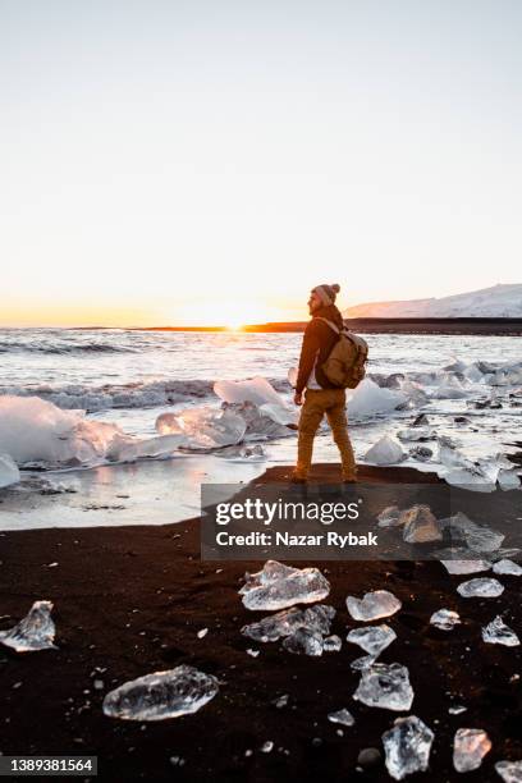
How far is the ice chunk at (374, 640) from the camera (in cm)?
265.8
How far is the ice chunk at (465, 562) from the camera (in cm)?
348.8
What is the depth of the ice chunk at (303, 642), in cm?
259.8
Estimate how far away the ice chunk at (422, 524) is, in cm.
386.1
